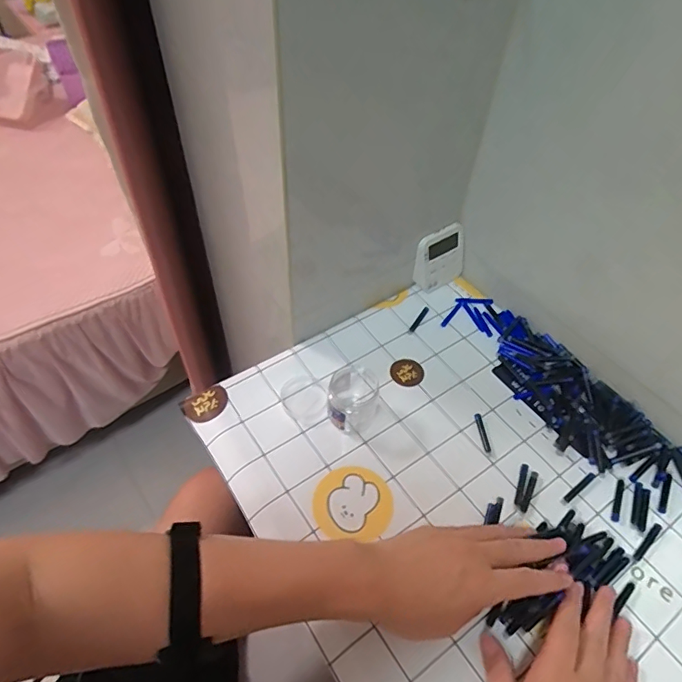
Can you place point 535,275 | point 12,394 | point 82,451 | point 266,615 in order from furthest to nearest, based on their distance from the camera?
point 82,451, point 12,394, point 535,275, point 266,615

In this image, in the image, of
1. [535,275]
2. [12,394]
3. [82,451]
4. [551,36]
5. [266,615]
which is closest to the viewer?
[266,615]

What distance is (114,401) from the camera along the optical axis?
1.101 meters

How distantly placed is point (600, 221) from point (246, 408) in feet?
1.407

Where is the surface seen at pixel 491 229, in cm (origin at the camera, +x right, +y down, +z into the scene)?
(19.5, -14.5, 64.3)

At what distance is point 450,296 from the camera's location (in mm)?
686

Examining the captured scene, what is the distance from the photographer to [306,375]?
581mm

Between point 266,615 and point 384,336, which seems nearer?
point 266,615

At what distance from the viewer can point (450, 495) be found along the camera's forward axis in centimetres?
50.2

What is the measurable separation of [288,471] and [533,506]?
0.250m

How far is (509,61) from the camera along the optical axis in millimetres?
524

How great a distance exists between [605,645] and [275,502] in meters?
0.305

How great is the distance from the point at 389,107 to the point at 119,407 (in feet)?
2.997

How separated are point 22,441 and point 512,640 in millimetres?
1025

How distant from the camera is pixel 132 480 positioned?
1.280 meters

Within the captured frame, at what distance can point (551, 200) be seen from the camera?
55.8 centimetres

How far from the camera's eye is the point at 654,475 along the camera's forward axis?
520mm

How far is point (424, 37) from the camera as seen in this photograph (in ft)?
1.566

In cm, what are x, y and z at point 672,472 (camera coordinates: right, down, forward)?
(35.3, 14.0, 52.5)

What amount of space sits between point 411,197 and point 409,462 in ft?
1.051

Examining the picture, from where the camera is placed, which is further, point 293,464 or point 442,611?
point 293,464

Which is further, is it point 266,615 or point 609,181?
point 609,181

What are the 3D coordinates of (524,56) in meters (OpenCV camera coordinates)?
(0.190, -0.295, 0.511)
